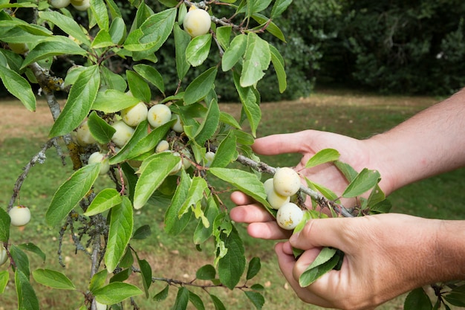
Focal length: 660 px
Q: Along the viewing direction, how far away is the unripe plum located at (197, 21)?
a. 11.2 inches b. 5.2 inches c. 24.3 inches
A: c
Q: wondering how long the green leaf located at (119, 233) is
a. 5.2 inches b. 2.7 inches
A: b
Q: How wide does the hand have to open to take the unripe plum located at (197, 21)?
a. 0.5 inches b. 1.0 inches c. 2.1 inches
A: b
